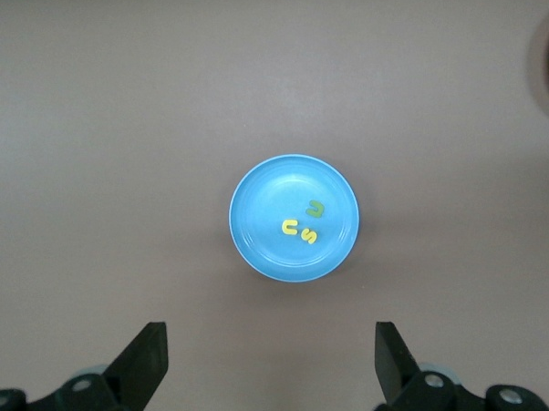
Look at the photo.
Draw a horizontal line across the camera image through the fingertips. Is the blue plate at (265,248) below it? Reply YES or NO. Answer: NO
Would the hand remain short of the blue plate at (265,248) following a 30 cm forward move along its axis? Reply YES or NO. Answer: YES
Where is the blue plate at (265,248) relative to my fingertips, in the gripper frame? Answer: 3.6 cm left / 5.5 cm down / 39.3 cm forward
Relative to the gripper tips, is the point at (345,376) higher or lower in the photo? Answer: lower
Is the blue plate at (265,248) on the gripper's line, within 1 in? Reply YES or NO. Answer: NO
